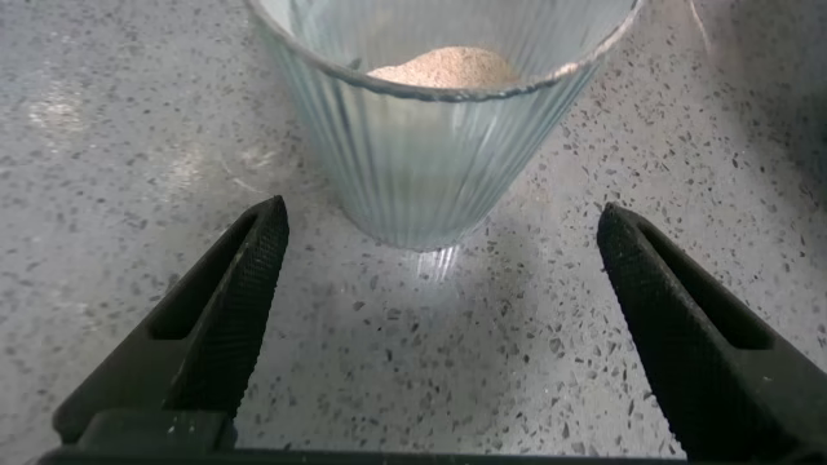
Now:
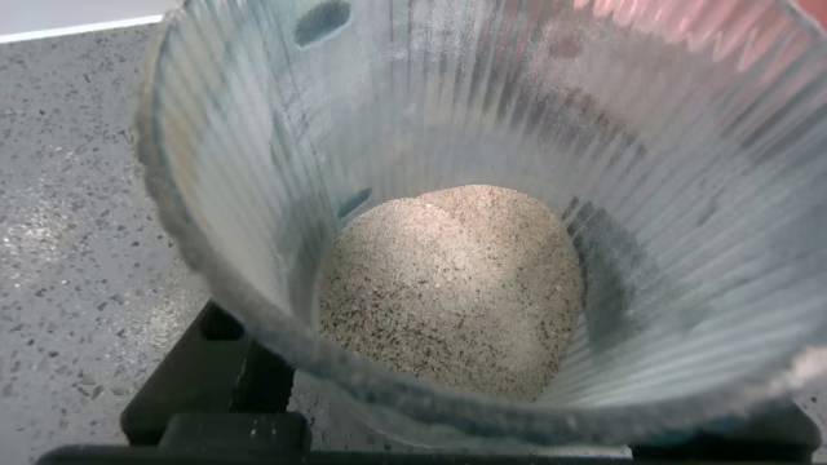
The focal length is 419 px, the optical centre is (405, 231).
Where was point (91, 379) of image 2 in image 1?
[136, 215]
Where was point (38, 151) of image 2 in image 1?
[35, 37]
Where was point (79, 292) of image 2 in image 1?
[108, 153]
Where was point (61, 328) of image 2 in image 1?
[102, 181]
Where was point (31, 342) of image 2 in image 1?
[81, 193]
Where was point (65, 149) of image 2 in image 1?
[59, 33]
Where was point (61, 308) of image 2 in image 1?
[97, 166]
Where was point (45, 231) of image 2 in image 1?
[65, 107]
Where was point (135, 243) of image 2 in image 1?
[146, 111]
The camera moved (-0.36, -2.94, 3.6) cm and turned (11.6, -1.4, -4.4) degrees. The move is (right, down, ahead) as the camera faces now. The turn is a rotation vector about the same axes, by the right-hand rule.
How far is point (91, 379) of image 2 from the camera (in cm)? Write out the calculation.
Match in image 1: (136, 215)
Lens distortion: small
Corrected for the turn = (136, 215) rotated by (-11.6, 1.4, 4.4) degrees = (147, 280)
Disparity in y = 280 - 379 = -99 px
Pixels from centre = 280 - 231 = 49 px
Depth = (focal length * move down - pixels from centre * move ahead) / disparity = (419 * (-2.94) - 49 * 3.6) / (-99) = (-1231.86 - 176.4) / (-99) = -1408.26 / (-99) = 14.2 cm
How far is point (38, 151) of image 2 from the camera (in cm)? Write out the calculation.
Match in image 1: (35, 37)
Lens distortion: small
Corrected for the turn = (35, 37) rotated by (-11.6, 1.4, 4.4) degrees = (90, 111)
Disparity in x = 90 - 38 = 52 px
Pixels from centre = 90 - 405 = -315 px
Depth = (focal length * move right - pixels from centre * move ahead) / disparity = (419 * (-0.36) - (-315) * 3.6) / 52 = (-150.84 - (-1134)) / 52 = 983.16 / 52 = 18.9 cm
